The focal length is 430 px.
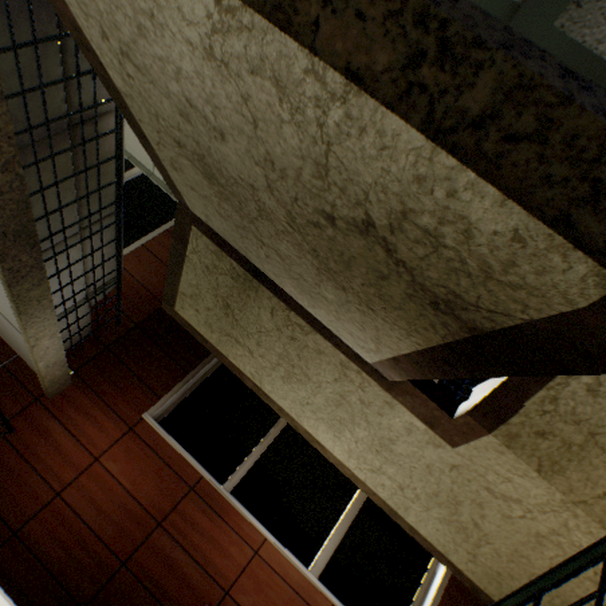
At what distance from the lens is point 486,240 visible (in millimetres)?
1141

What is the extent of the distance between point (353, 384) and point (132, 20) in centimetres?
352

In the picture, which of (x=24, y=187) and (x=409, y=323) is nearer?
(x=409, y=323)

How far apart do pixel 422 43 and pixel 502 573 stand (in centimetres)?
553

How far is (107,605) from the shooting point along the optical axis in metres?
3.85

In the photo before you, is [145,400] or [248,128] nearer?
[248,128]

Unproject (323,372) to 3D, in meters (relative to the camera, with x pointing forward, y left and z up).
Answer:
(4.51, -0.20, -0.73)

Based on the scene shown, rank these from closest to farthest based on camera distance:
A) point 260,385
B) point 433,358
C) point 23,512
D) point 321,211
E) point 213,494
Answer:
point 321,211
point 433,358
point 23,512
point 213,494
point 260,385

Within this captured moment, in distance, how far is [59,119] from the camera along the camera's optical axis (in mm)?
2702

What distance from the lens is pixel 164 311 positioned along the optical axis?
19.1ft

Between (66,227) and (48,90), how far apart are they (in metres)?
1.15

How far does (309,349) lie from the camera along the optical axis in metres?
4.44

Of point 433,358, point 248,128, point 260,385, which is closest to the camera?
point 248,128

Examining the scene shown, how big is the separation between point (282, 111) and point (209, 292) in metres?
3.77

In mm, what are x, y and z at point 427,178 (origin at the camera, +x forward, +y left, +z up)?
(1118, -298, 302)

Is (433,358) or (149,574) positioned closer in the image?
(433,358)

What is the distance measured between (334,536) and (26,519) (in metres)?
3.46

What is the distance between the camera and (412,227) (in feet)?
4.42

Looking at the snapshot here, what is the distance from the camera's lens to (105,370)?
5.07 metres

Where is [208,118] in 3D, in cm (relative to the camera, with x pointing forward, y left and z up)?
(181, 40, 77)

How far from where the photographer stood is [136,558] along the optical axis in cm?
414

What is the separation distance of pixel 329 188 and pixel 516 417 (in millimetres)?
2935

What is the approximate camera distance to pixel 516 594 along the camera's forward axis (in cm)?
187
